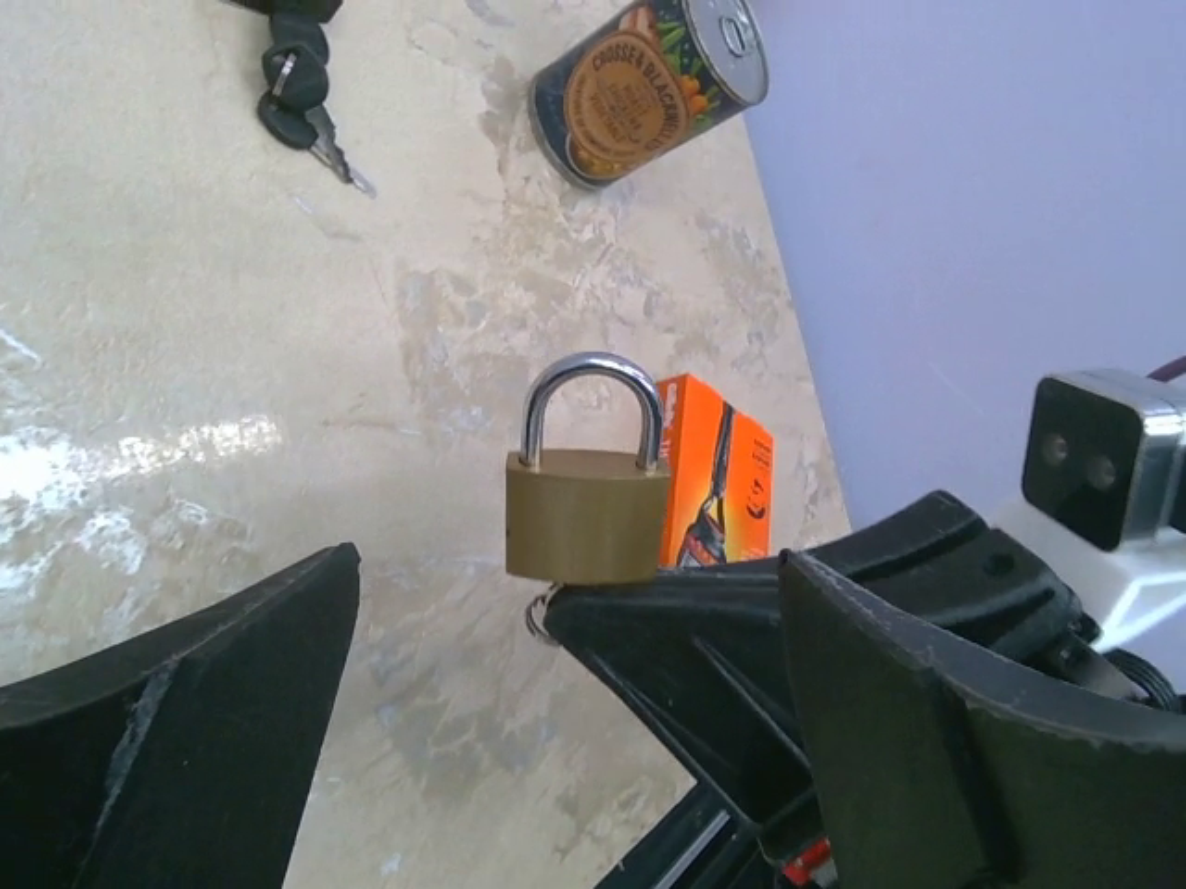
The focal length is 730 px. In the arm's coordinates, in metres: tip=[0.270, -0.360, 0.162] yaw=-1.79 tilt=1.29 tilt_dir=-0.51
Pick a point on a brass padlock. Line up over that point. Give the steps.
Brass padlock: pixel (586, 510)
Going straight down, the gripper lands at: (262, 619)
Offset right in the image ≈ 0.011 m
Offset up in the image ≈ 0.015 m
Image right, in the arm's axes = (cos(yaw), sin(yaw)) = (cos(-1.79), sin(-1.79)) = (-0.217, -0.976)
Image up, in the arm's axes = (-sin(yaw), cos(yaw)) = (0.976, -0.217)
Move = offset right × image right + offset up × image up = 0.011 × (-0.217, -0.976) + 0.015 × (0.976, -0.217) = (0.012, -0.014) m
Target = tip + move = (0.270, -0.360) + (0.012, -0.014) = (0.282, -0.374) m
Distance to move = √(0.012² + (-0.014)²) = 0.018 m
Already lined up (within 0.02 m)? 0.018 < 0.02, so yes
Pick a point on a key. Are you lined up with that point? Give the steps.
Key: pixel (327, 152)
Going straight down, the gripper lands at: (262, 619)
Offset right in the image ≈ -0.006 m (measured in the arm's xy plane; from this camera angle, the point appears right of the landing spot)
Offset up in the image ≈ 0.186 m
Image right, in the arm's axes = (cos(yaw), sin(yaw)) = (cos(-1.79), sin(-1.79)) = (-0.217, -0.976)
Image up, in the arm's axes = (-sin(yaw), cos(yaw)) = (0.976, -0.217)
Move = offset right × image right + offset up × image up = -0.006 × (-0.217, -0.976) + 0.186 × (0.976, -0.217) = (0.183, -0.035) m
Target = tip + move = (0.270, -0.360) + (0.183, -0.035) = (0.453, -0.395) m
Distance to move = √(0.183² + (-0.035)²) = 0.186 m
Lined up (within 0.02 m)? 0.186 ≥ 0.02, so no
